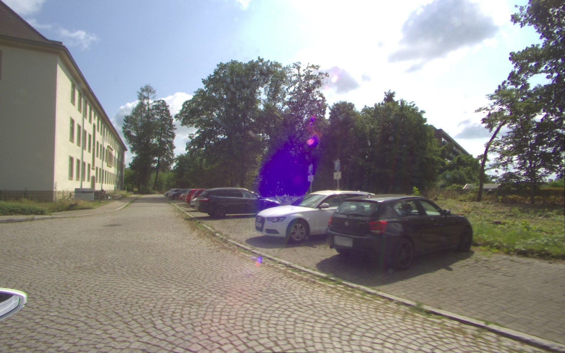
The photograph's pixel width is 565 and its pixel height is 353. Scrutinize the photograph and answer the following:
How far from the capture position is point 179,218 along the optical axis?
14.5 meters

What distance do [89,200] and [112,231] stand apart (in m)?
19.0

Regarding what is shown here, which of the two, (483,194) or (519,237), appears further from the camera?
(483,194)

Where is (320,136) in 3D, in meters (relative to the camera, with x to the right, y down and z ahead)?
(8.15, -9.28, 62.22)

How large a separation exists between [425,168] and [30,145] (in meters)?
49.8

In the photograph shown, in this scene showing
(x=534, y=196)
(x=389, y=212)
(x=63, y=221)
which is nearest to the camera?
(x=389, y=212)

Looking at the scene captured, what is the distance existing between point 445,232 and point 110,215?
16.0 meters

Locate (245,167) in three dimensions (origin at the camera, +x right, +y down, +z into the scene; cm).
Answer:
(-721, -271, 5609)

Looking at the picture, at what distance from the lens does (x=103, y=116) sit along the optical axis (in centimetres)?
4370

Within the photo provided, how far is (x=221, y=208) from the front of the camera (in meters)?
14.9

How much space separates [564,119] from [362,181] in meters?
27.0

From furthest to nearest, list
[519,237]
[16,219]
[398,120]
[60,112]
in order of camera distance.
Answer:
[398,120] > [60,112] > [16,219] > [519,237]

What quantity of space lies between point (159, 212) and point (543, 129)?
124 feet

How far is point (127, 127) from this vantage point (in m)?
79.2

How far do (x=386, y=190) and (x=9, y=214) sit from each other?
45.6m

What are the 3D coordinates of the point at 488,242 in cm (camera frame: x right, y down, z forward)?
(561, 160, 789)

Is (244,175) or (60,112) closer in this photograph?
(60,112)

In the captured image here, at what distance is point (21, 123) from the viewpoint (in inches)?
877

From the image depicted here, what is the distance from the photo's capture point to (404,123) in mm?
45509

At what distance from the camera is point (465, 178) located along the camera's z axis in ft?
206

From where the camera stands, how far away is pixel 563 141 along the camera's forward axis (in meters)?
30.0

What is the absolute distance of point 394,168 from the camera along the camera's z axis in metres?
50.6

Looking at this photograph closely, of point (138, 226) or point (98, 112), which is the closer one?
point (138, 226)
